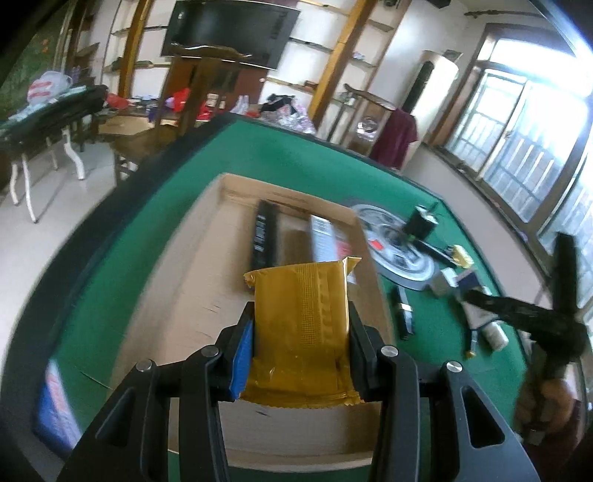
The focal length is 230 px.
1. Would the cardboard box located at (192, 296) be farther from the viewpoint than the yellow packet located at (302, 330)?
yes
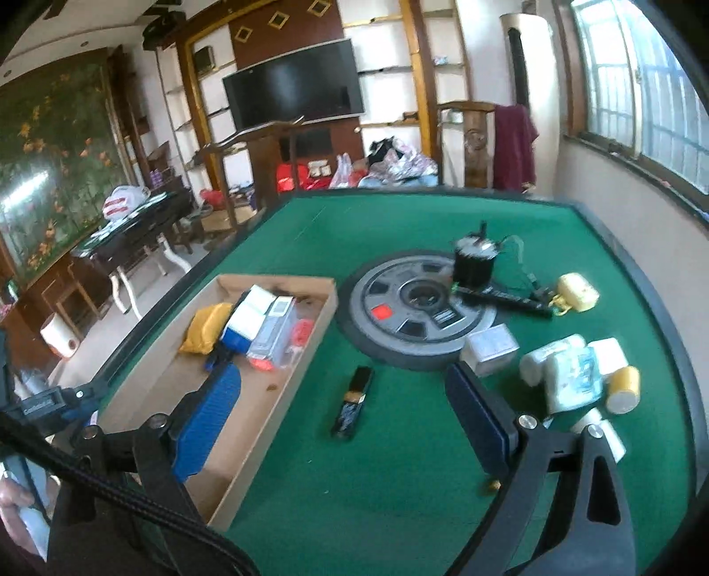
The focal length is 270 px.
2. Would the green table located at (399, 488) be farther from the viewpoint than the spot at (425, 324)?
no
